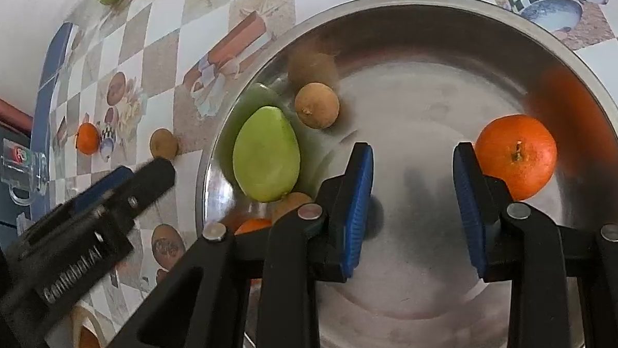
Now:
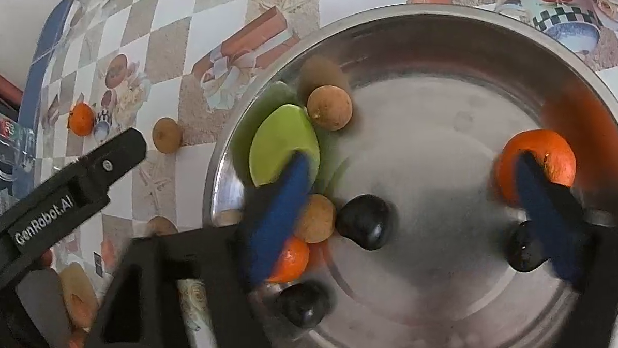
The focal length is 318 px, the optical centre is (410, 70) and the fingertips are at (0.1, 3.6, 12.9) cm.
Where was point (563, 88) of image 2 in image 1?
[541, 70]
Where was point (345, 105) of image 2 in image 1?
[332, 101]
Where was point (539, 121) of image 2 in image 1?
[517, 106]
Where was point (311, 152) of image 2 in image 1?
[288, 152]
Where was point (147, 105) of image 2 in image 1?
[145, 118]
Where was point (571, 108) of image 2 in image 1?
[550, 90]
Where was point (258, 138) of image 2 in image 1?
[239, 142]
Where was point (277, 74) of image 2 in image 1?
[254, 79]
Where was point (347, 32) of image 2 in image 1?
[317, 31]
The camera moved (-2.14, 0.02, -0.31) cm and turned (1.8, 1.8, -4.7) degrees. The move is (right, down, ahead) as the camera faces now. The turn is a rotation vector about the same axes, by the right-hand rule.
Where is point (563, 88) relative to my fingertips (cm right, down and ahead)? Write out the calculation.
Same point in image 1: (541, 70)
Lens distortion: too large to triangulate
Estimated depth ≈ 15.4 cm
Right of the camera ≈ 8.1 cm
Down from the camera ≈ 1.0 cm
From the fingertips = (right, down, depth) - fingertips = (8.1, 1.0, 15.4) - (0.1, 3.6, 12.9) = (8.0, -2.6, 2.5) cm
Would the fingertips close on that exact spot? no
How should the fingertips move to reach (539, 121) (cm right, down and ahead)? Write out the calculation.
Same point in image 1: (517, 106)
Lens distortion: too large to triangulate
Estimated depth ≈ 16.7 cm
Right of the camera ≈ 7.3 cm
Down from the camera ≈ 2.9 cm
From the fingertips = (right, down, depth) - fingertips = (7.3, 2.9, 16.7) - (0.1, 3.6, 12.9) = (7.2, -0.7, 3.8) cm
Would the fingertips close on that exact spot? no
